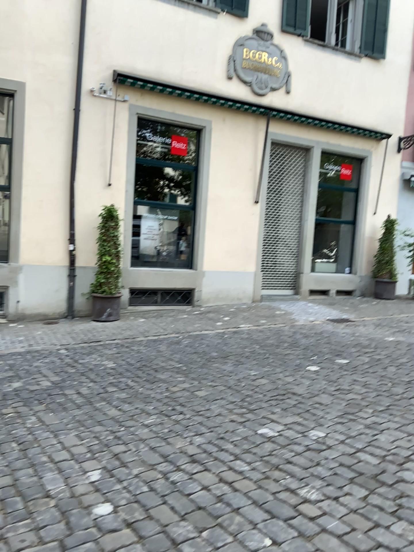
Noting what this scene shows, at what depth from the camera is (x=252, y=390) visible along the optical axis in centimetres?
437

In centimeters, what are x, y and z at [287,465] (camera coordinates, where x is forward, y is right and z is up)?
(283, 49, -119)

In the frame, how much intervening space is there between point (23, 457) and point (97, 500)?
0.83 metres

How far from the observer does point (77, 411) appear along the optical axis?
387 cm

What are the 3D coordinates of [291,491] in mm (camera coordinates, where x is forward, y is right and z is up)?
(2531, 462, -1205)

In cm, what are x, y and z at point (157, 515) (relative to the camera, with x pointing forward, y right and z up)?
(233, -26, -123)

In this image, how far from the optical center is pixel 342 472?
8.98 feet

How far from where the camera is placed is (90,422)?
3.62 metres

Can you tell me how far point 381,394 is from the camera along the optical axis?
13.8 feet

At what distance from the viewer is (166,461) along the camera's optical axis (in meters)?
2.92

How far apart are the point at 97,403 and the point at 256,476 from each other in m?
1.88

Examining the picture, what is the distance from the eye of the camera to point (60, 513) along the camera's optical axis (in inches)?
93.3

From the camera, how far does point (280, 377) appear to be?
4770 millimetres

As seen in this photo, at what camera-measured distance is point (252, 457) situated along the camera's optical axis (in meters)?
2.96
